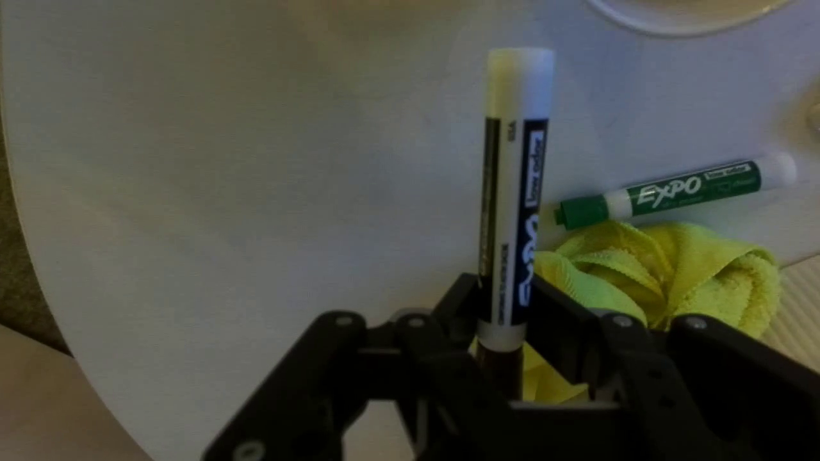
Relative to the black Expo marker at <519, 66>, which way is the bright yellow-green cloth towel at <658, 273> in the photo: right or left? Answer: Right
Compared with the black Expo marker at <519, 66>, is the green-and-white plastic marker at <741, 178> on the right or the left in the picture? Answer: Right
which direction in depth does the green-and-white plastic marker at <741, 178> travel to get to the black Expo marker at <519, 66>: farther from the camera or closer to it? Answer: Closer
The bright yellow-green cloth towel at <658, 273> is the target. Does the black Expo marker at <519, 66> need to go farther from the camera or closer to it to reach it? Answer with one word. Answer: Farther
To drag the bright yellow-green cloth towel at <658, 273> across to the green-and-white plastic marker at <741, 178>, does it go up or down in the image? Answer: Up
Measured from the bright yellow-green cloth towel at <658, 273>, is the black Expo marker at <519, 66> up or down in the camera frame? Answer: Up
